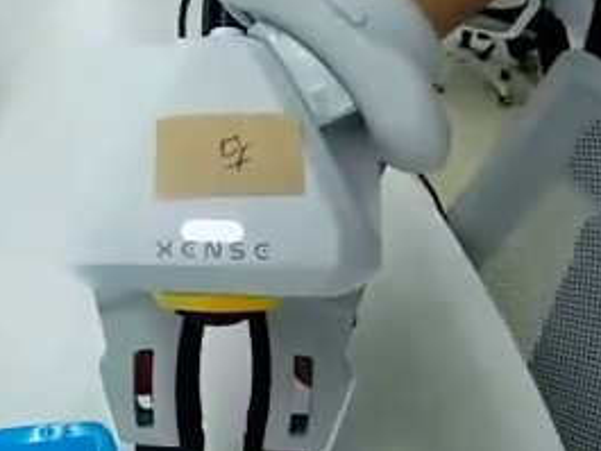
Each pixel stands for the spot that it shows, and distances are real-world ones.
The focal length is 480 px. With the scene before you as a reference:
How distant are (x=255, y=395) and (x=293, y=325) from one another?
0.093ft

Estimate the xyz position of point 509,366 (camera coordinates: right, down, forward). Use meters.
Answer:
(0.129, 0.078, 0.261)

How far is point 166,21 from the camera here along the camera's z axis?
61.2 cm

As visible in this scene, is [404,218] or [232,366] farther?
[404,218]

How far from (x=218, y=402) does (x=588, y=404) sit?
0.832 ft

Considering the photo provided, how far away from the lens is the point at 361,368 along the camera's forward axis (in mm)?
254

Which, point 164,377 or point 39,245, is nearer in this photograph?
point 164,377

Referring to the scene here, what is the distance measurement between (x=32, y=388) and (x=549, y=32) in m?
2.31

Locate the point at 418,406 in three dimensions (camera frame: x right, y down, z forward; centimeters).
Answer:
(6.6, 9.4, 23.9)

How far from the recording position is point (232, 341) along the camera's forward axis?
261 millimetres

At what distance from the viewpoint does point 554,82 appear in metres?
0.27

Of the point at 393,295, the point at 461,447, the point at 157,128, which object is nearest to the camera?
the point at 157,128

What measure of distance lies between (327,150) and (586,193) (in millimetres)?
270

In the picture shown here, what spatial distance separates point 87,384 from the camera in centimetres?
23.2

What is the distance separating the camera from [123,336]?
142mm

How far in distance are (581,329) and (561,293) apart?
3.0 cm

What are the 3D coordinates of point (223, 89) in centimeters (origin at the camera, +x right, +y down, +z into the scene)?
(-1.3, -2.5, 8.3)

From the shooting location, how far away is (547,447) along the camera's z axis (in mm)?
224

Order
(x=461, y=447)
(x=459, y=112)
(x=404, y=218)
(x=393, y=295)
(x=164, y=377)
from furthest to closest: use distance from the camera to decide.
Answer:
(x=459, y=112), (x=404, y=218), (x=393, y=295), (x=461, y=447), (x=164, y=377)

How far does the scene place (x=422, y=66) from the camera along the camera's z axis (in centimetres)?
8.4

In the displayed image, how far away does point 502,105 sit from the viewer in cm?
202.1

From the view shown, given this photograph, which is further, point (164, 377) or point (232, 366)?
point (232, 366)

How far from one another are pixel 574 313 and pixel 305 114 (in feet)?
0.97
